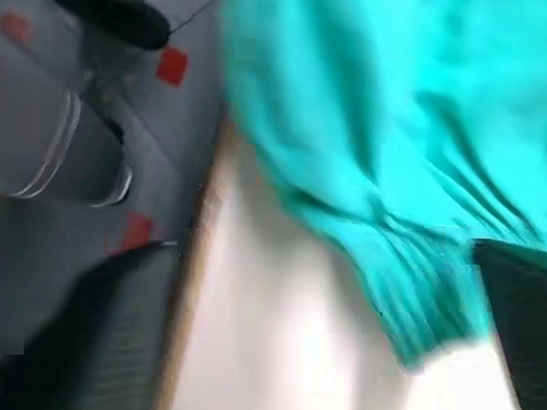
Quick one: the spot at pixel 81,133 nearer the lens than the spot at pixel 401,186? (Y/N)

N

How far from the spot at pixel 330,177 is the spot at pixel 34,179? I need it in cm.

Roughly 24.9cm.

More than 12cm between the camera and the spot at pixel 34,179? (Y/N)

Y

Distance of the spot at pixel 331,119 from the lens? I need it in cm.

Roughly 10.5cm from the viewpoint.

please estimate depth for the spot at pixel 236,139
I need it in cm.

That's 11.6cm.

the depth at the spot at pixel 394,305? I need it in cm.

I'd say 11.5cm.

What's the z-distance of the spot at pixel 330,177 from the camera? I need it in cm.

The camera is 10.1cm from the spot at pixel 330,177.

